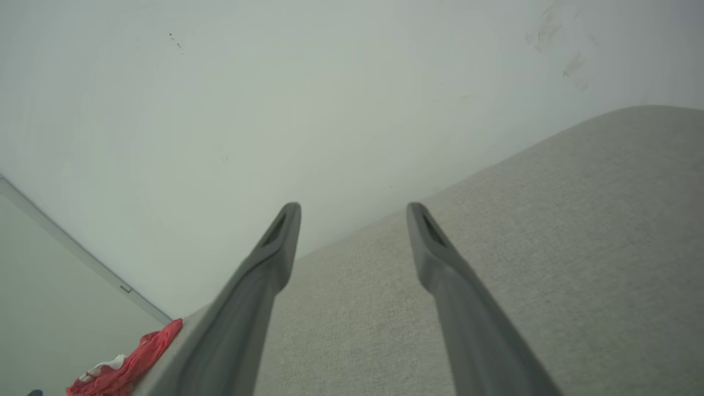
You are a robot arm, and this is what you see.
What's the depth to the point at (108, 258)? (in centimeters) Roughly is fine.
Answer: 87
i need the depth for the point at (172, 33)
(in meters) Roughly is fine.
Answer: 0.56
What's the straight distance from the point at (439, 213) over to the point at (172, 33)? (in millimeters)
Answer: 655
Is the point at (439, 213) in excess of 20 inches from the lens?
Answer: No.
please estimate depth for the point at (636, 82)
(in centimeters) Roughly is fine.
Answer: 51
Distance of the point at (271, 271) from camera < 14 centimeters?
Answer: Yes.
